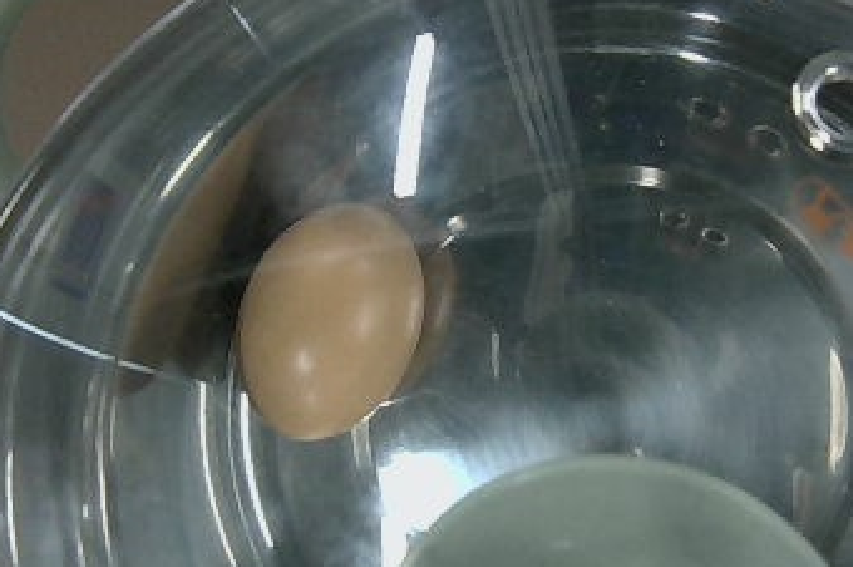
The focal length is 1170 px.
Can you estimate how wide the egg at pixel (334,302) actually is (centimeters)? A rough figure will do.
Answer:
4 cm
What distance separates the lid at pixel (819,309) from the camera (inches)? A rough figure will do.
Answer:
11 in
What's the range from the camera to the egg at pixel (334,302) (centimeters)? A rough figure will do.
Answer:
27 cm
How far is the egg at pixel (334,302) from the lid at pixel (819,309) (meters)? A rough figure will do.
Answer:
0.12 m
